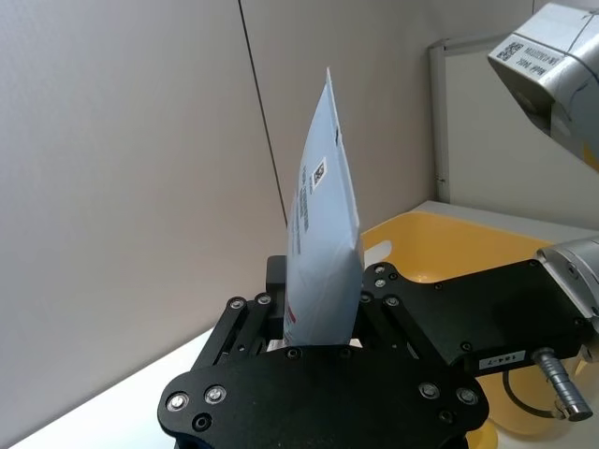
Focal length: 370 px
is the camera less than 200 mm away from the spot at (94, 26)
A) Yes
B) No
=> B)
farther from camera: the spot at (124, 51) or the spot at (297, 287)?
A) the spot at (297, 287)
B) the spot at (124, 51)
=> B)
How much greater is the camera distance to the spot at (183, 281) than to the spot at (139, 408)?
A) 185 mm
B) 376 mm
C) 91 mm
=> C)
Looking at this photo, is the spot at (555, 429) farther from the camera than the spot at (284, 369)?
A) Yes
B) No
=> A)
Not the pixel distance, the real one: how far is the spot at (124, 51) from the spot at (183, 281)?
A) 169 mm
B) 320 mm
C) 89 mm
=> B)
